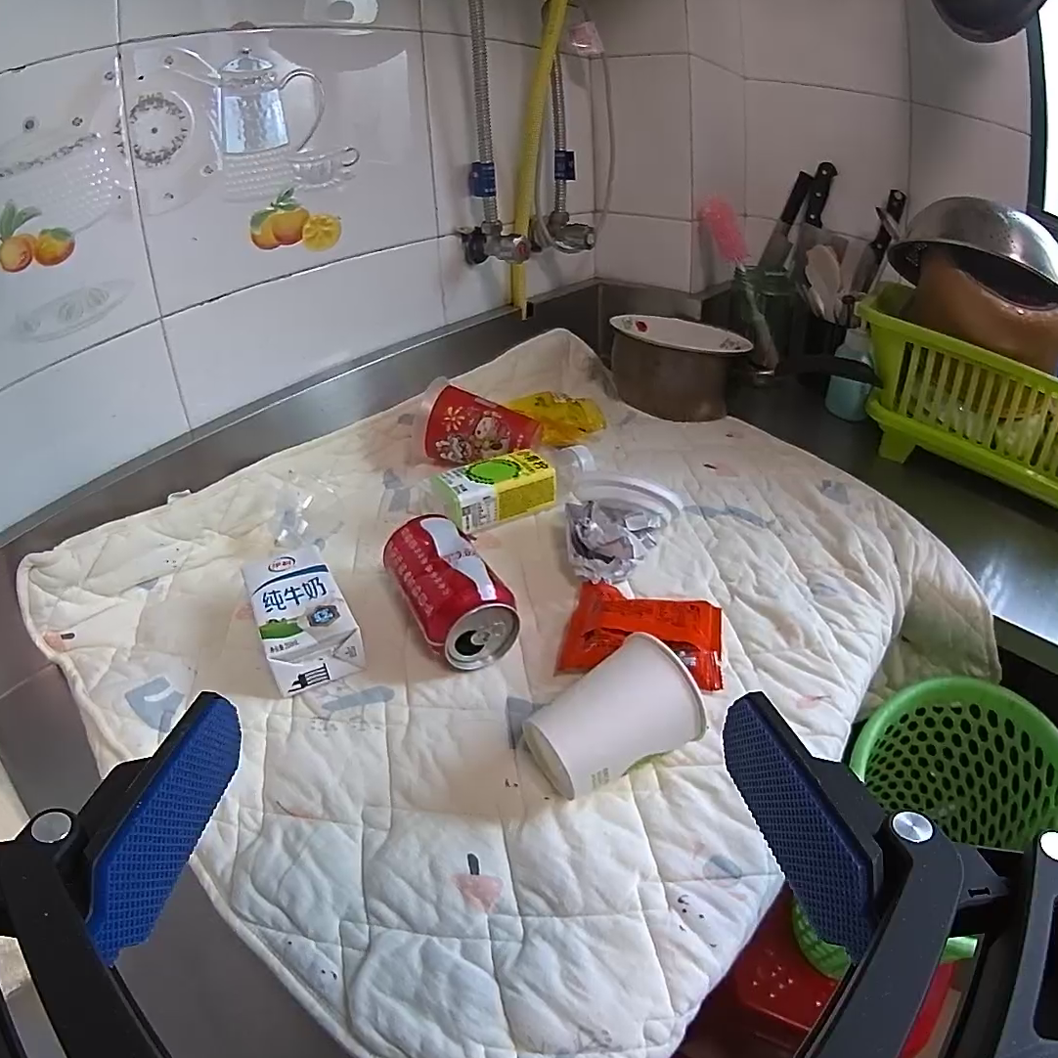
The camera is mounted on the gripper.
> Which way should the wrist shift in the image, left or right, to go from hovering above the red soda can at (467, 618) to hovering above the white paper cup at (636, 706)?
right
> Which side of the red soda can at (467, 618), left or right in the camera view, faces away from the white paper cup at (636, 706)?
left
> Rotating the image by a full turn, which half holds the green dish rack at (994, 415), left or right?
right
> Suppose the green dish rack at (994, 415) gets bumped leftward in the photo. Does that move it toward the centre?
yes
